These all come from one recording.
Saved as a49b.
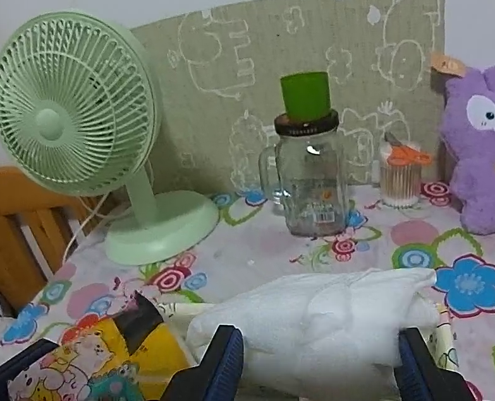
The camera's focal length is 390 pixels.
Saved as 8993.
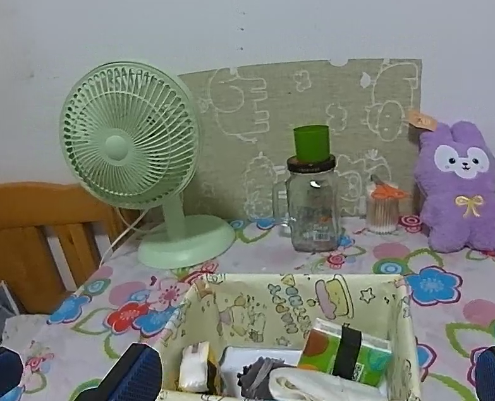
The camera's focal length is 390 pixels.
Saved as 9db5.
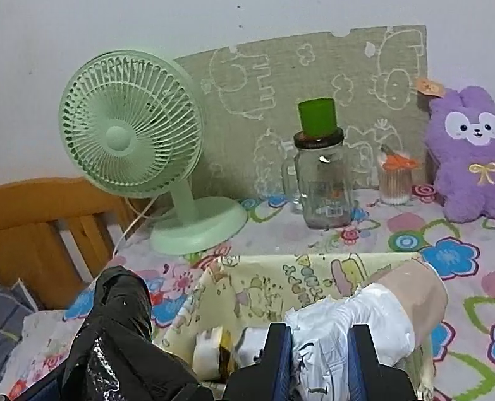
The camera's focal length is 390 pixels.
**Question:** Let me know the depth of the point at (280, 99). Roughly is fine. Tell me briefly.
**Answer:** Estimated at 656 mm.

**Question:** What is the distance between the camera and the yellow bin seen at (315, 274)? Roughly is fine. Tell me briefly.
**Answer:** The depth is 339 mm.

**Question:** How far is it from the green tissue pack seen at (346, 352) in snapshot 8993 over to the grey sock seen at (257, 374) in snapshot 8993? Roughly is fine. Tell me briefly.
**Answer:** My estimate is 77 mm.

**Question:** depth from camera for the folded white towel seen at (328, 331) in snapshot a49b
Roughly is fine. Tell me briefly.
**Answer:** Maybe 101 mm.

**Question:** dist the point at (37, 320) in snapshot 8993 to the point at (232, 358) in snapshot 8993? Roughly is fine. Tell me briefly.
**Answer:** Around 504 mm.

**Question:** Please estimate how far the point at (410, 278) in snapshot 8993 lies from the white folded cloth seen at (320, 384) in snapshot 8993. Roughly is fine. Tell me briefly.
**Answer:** Looks like 280 mm.

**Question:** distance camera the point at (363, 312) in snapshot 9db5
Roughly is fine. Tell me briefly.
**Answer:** I'd estimate 129 mm.

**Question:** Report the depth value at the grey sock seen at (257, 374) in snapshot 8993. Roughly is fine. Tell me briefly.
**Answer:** The grey sock seen at (257, 374) in snapshot 8993 sits about 304 mm away.

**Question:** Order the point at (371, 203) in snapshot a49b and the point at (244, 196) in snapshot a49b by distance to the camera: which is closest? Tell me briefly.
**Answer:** the point at (371, 203) in snapshot a49b

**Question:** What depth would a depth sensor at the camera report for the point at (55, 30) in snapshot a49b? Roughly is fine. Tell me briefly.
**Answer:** 328 mm or so.

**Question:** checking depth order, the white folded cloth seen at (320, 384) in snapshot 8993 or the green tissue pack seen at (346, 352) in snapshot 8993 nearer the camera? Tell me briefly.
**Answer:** The white folded cloth is nearer.

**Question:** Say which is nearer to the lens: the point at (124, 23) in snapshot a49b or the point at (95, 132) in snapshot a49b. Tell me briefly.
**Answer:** Looks like the point at (95, 132) in snapshot a49b.

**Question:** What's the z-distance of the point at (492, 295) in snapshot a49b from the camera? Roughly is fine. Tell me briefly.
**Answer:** Its depth is about 303 mm.

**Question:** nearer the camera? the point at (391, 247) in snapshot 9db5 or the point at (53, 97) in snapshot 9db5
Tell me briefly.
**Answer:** That would be the point at (391, 247) in snapshot 9db5.

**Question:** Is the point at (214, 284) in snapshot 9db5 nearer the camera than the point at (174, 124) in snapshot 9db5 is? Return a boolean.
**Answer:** true

